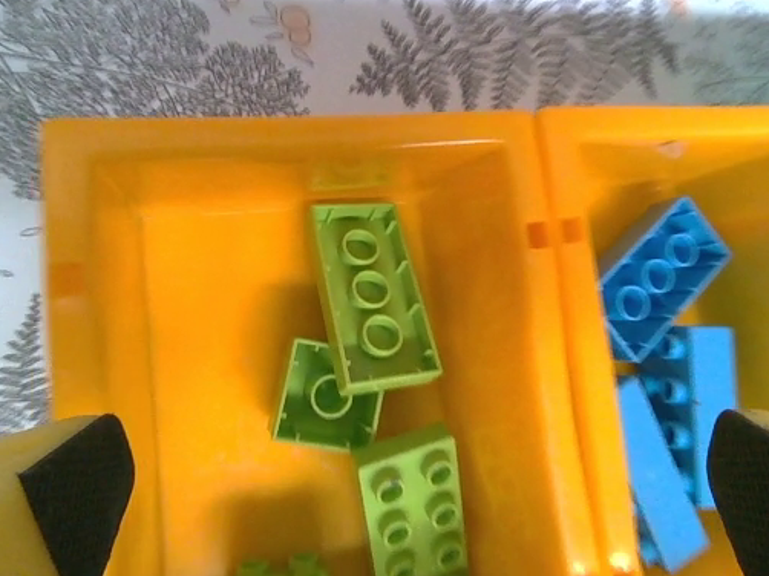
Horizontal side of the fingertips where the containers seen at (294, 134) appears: left
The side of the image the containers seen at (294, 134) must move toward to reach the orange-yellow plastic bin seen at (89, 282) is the left.
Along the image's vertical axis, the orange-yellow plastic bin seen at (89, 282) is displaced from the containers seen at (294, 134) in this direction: down.
